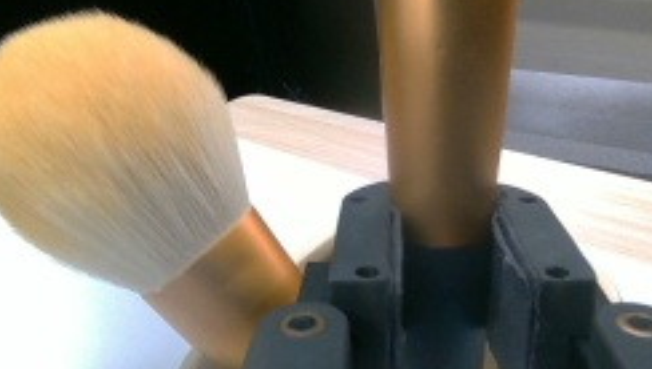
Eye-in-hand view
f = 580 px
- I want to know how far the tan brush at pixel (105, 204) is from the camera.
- 10.6 centimeters
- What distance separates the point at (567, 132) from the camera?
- 148.0 centimeters
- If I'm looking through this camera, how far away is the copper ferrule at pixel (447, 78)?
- 8.3 centimeters
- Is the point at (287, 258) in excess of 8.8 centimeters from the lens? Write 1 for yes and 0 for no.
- 1
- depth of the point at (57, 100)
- 10.5 centimeters
